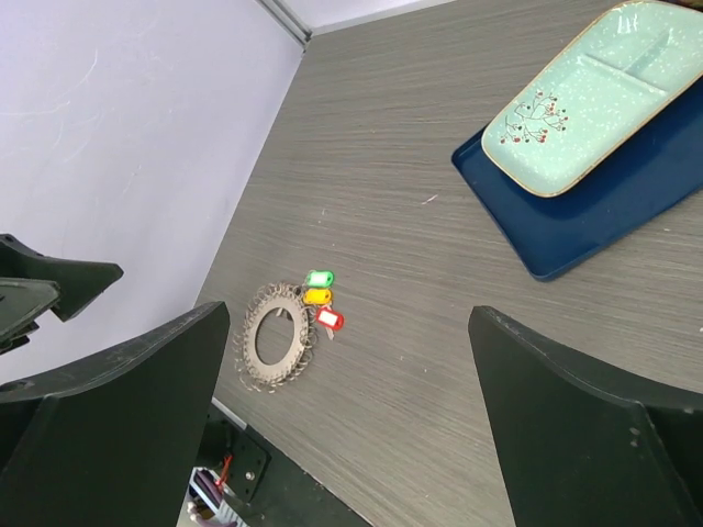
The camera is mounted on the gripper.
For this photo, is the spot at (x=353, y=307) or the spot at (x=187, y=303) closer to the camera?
That would be the spot at (x=353, y=307).
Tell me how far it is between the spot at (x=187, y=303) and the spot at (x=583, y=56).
Estimated: 77.7 cm.
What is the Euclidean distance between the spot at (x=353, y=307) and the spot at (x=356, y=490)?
They're about 21.2 cm apart.
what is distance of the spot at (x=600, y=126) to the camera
Around 42.8 cm.
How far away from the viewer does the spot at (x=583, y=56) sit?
Close to 46.0 cm.
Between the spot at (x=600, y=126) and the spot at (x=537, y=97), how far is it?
Somewhere around 8.2 cm.
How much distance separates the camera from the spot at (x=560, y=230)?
42.9 cm or so.
